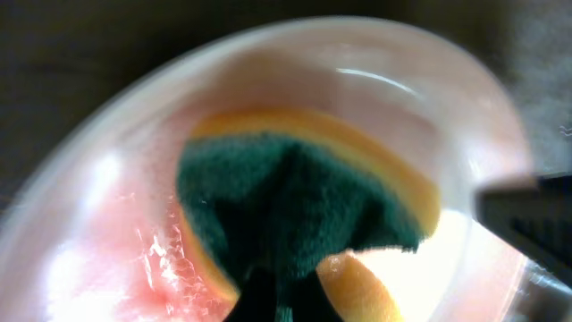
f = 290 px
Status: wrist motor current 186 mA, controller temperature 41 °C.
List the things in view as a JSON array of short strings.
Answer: ["sponge", "pale dish with reddish residue", "dark object at the right edge", "dark shape at the bottom edge"]
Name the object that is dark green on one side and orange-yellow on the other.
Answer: a sponge
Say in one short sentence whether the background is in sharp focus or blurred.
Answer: The background is blurred.
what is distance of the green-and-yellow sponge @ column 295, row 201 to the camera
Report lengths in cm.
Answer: 9.7 cm.
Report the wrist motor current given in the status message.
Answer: 186 mA
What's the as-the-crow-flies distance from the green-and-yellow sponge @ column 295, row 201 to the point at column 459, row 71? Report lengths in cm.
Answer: 8.1 cm.
